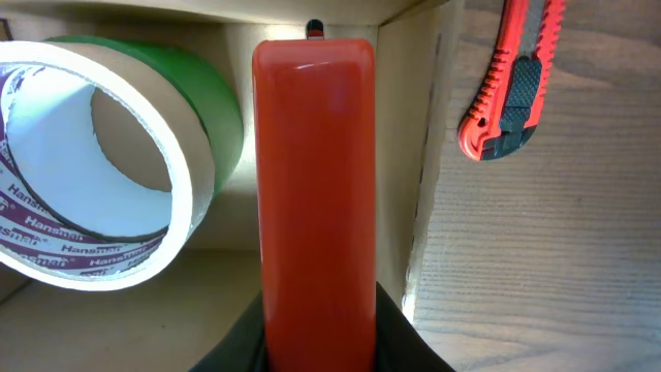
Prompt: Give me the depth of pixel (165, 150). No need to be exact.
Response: approximately 11 centimetres

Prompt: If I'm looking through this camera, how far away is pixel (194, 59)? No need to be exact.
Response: approximately 16 centimetres

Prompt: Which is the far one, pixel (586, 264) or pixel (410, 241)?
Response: pixel (586, 264)

